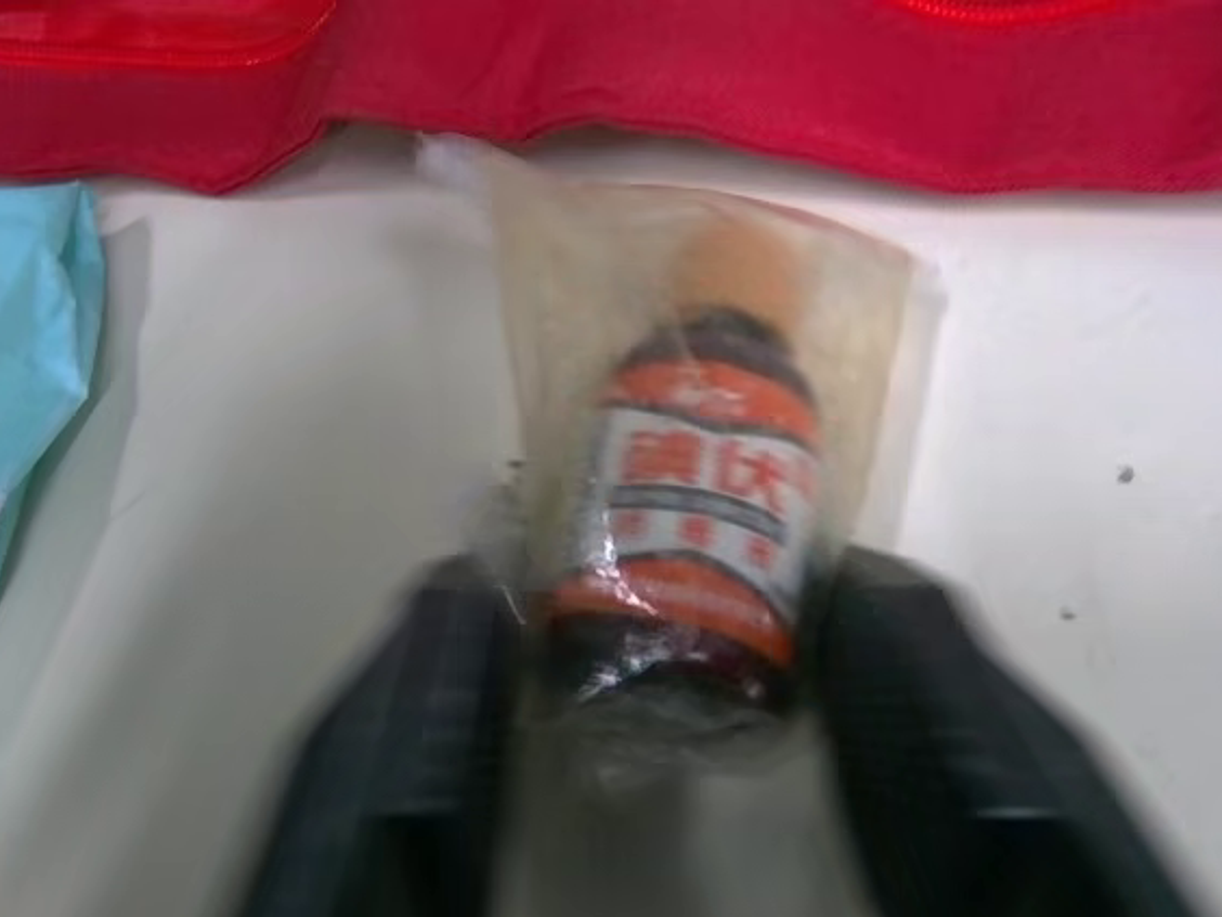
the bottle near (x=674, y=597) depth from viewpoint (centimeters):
8.1
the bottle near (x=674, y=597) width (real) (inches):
0.9
